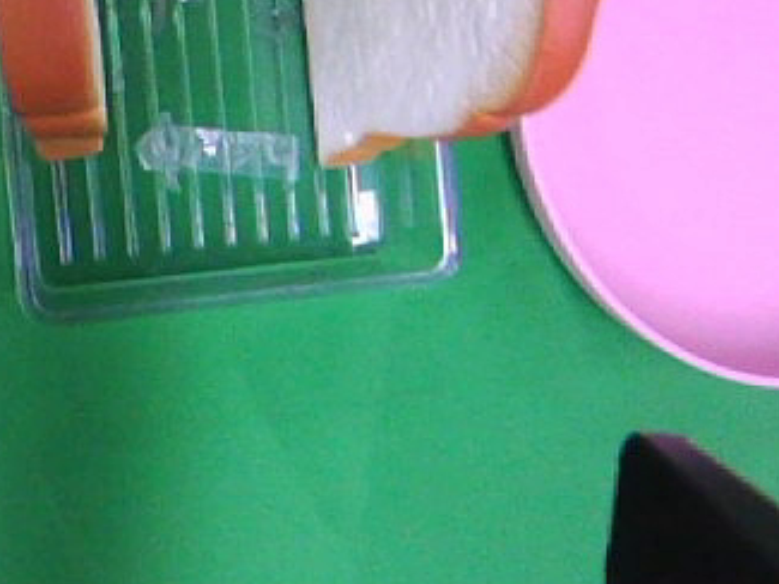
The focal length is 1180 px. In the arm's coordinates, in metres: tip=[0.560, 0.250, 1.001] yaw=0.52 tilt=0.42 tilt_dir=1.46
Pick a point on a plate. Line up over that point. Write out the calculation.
Plate: pixel (773, 171)
Going straight down, the gripper lands at: (41, 290)
Error right in the picture ≈ 0.272 m
Error up in the picture ≈ 0.042 m
Picture right, in the arm's axes = (cos(yaw), sin(yaw)) = (cos(0.52), sin(0.52)) = (0.868, 0.497)
Picture up, in the arm's axes = (-sin(yaw), cos(yaw)) = (-0.497, 0.868)
Move = error right · picture right + error up · picture up = 0.272 · (0.868, 0.497) + 0.042 · (-0.497, 0.868) = (0.215, 0.172) m
Target = tip + move = (0.560, 0.250) + (0.215, 0.172) = (0.775, 0.422) m
Length of the move = √(0.215² + 0.172²) = 0.275 m
Lined up to begin with (within 0.02 m)? 0.275 ≥ 0.02, so no
